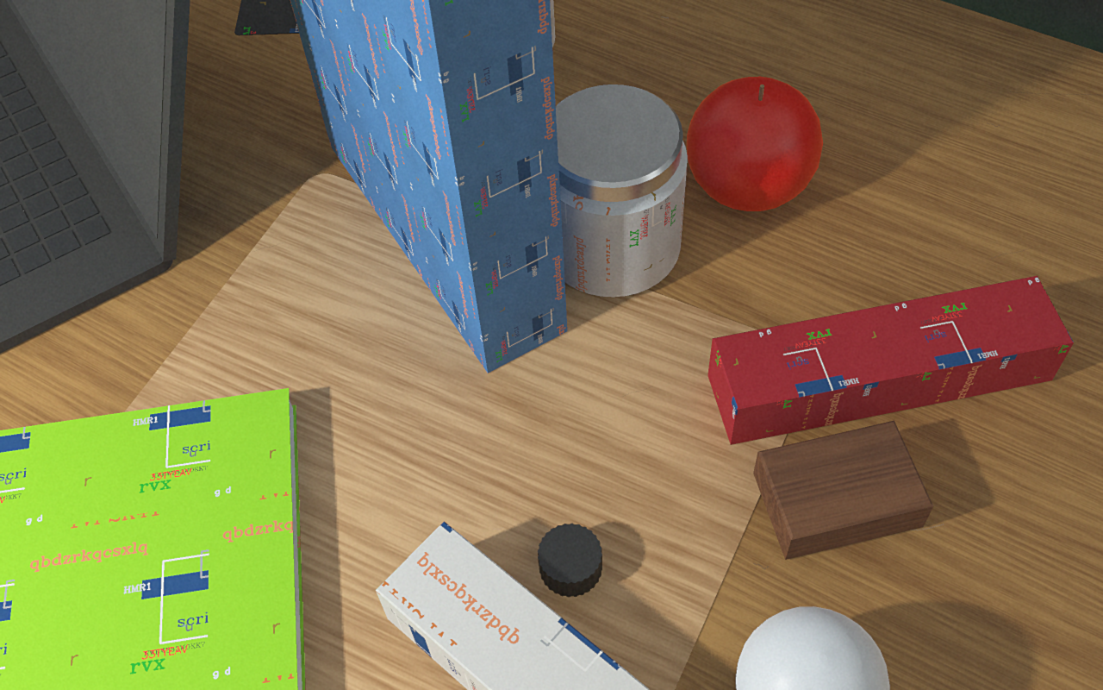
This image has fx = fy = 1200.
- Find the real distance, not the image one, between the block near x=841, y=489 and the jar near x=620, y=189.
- Roughly 18.8 cm
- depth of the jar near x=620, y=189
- Roughly 61.6 cm
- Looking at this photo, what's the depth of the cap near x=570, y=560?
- Roughly 58.6 cm
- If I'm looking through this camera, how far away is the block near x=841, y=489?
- Roughly 59.2 cm
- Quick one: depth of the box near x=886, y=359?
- Roughly 61.8 cm
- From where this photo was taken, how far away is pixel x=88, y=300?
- Roughly 69.9 cm
